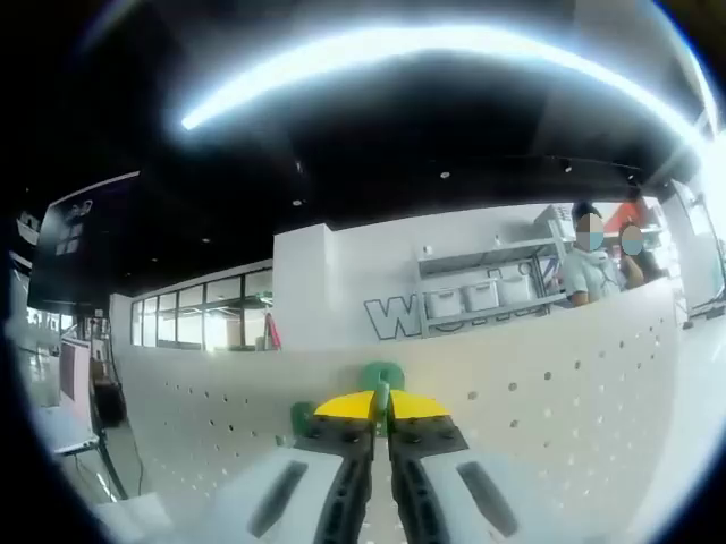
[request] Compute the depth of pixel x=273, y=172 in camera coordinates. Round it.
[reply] Looks like 206 centimeters.
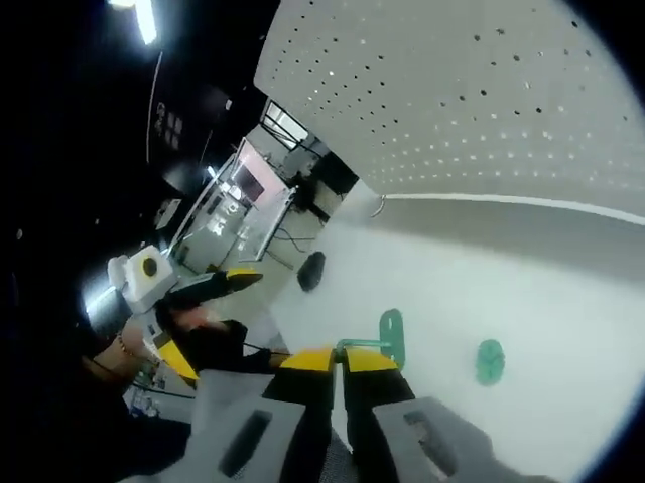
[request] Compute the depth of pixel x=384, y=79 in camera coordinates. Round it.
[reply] Looks like 18 centimeters.
